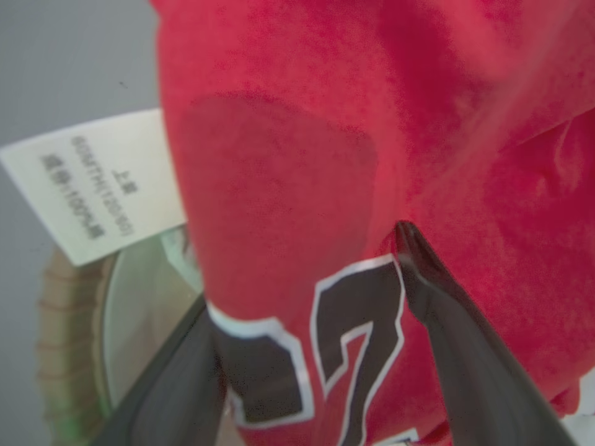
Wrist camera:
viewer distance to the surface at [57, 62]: 9.1in
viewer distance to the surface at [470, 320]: 2.5in
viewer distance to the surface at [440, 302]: 2.8in
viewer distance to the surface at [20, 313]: 9.8in
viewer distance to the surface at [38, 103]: 9.2in
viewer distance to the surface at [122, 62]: 8.9in
